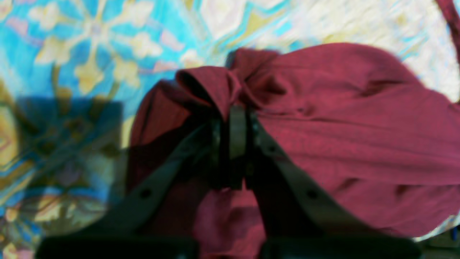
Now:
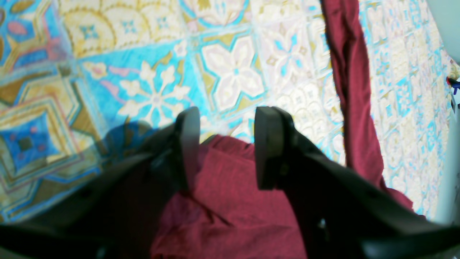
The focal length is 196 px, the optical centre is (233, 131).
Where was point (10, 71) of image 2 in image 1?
out of view
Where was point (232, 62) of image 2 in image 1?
out of view
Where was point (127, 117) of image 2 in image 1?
[53, 67]
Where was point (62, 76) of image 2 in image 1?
out of view
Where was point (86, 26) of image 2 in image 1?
out of view
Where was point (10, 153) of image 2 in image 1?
out of view
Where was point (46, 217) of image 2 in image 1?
on the gripper
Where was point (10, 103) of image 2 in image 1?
out of view
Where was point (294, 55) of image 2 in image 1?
out of view
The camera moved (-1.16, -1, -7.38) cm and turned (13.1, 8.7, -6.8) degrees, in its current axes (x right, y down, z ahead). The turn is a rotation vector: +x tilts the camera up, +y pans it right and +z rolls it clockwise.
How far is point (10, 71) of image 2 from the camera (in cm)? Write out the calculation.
Same point in image 1: out of view, so can't triangulate
Depth by eye ≈ 12.4 cm
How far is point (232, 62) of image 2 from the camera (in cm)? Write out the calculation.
Same point in image 1: out of view, so can't triangulate
Depth by eye ≈ 21.2 cm
